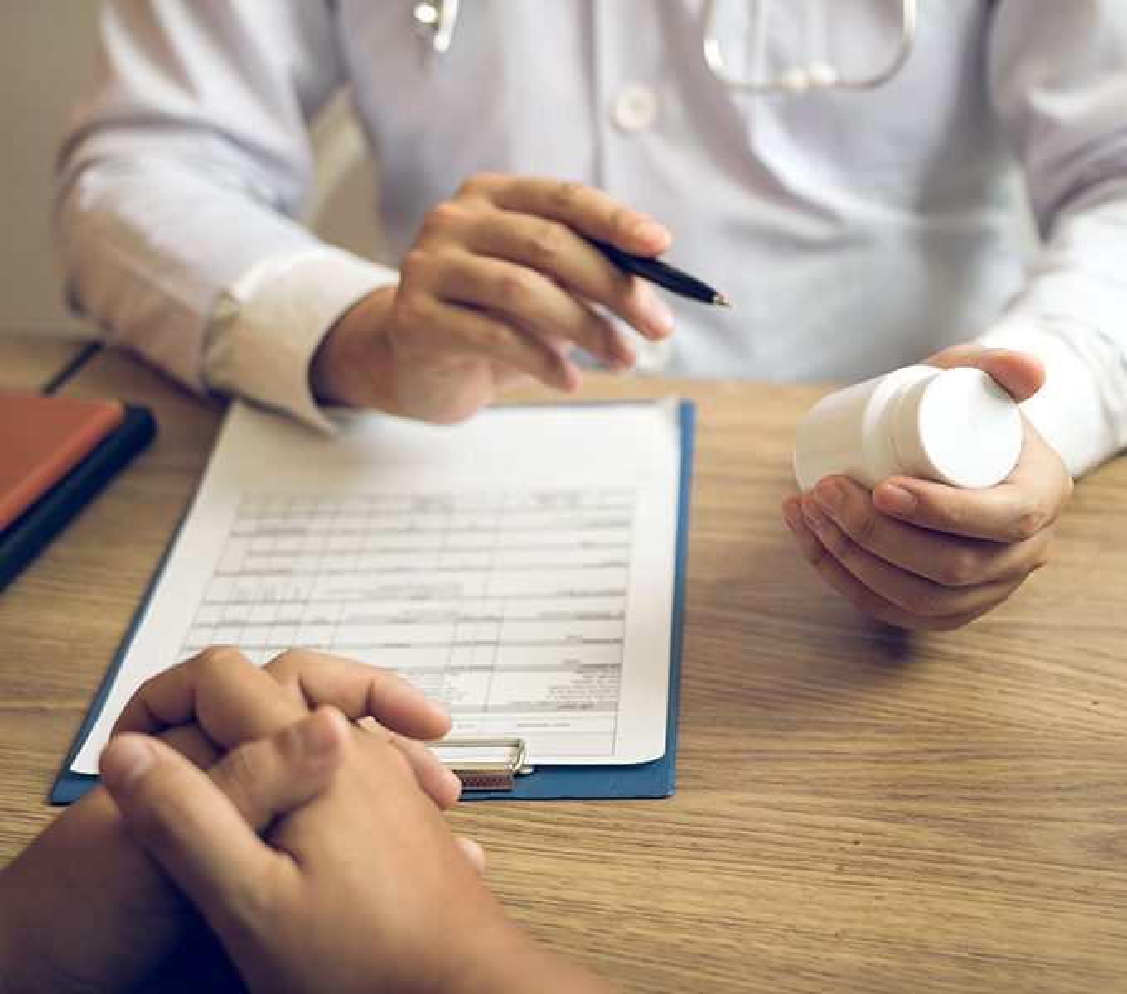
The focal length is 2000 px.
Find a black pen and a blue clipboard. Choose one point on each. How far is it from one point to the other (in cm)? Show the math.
Black pen: pixel (662, 275), depth ~ 86.0 cm
Blue clipboard: pixel (522, 782), depth ~ 76.3 cm
Gap across the image ~ 21.2 cm
Depth gap = 86.0 - 76.3 = 9.7 cm
Straight-line distance = sqrt(gap across the image**2 + depth gap**2) = sqrt(21.2**2 + 9.7**2) = 23.3 cm
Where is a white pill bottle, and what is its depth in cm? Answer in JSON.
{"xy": [912, 429], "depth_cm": 74.0}
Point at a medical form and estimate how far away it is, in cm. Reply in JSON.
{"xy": [440, 565], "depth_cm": 87.4}
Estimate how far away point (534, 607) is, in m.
0.845
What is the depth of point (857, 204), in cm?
113.1
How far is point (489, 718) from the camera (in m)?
0.788
